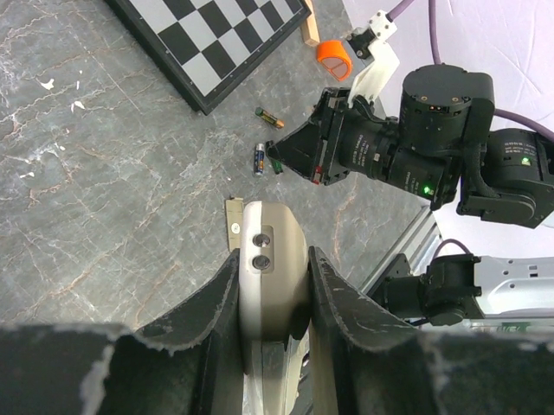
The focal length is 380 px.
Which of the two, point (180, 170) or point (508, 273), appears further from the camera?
point (508, 273)

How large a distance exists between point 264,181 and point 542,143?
0.282 metres

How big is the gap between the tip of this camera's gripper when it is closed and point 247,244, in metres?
0.038

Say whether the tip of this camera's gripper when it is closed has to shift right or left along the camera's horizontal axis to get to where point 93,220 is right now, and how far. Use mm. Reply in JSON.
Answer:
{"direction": "left", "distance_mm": 146}

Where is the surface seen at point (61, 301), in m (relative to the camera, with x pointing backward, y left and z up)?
(-0.270, 0.156, -0.068)

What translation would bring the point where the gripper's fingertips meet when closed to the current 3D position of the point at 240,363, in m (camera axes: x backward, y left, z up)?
(0.043, 0.011, -0.025)

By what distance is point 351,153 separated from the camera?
37.3cm

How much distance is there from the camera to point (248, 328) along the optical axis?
10.6 centimetres

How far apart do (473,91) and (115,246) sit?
306 millimetres

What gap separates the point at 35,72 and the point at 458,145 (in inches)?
13.52

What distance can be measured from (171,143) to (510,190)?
309 mm

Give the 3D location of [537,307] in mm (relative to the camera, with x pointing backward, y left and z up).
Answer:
(-441, -314, -120)

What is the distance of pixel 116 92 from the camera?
336 millimetres

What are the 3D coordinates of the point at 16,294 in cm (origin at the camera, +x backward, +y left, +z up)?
(-25.2, 17.5, -5.9)

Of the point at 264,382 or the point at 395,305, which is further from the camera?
the point at 395,305

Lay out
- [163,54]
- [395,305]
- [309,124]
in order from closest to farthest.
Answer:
[163,54] → [309,124] → [395,305]

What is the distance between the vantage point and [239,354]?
103 millimetres

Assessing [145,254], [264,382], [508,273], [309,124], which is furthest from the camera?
[508,273]

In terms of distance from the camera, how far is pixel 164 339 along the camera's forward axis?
0.068 m

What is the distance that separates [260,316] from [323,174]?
0.980 ft

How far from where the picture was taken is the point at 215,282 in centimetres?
10.6

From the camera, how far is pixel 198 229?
1.210 feet

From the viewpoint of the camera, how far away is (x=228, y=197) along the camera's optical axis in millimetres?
405

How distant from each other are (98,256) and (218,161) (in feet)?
0.531

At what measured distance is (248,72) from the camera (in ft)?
1.444

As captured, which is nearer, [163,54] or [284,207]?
[284,207]

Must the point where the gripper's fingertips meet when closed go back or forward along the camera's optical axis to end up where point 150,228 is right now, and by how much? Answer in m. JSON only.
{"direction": "forward", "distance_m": 0.182}
